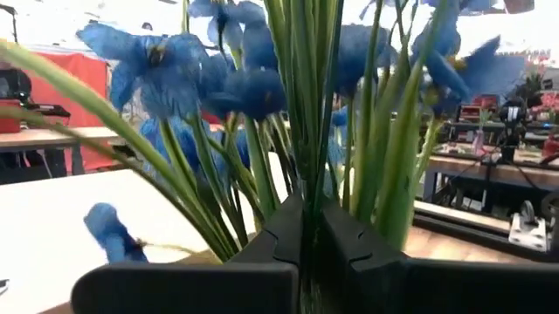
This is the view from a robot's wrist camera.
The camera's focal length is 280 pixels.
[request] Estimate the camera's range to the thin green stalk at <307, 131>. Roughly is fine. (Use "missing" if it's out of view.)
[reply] 0.10 metres
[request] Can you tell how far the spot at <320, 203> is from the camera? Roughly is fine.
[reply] 0.09 metres
